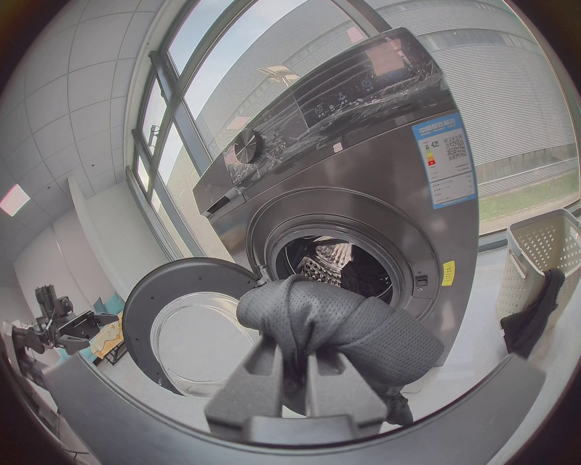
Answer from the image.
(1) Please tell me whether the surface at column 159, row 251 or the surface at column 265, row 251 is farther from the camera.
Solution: surface at column 159, row 251
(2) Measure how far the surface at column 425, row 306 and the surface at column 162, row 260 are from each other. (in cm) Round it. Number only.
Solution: 401
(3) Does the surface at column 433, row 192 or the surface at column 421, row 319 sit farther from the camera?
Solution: surface at column 421, row 319
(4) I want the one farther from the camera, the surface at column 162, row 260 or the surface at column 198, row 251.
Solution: surface at column 162, row 260
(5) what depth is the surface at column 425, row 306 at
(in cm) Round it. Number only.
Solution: 24
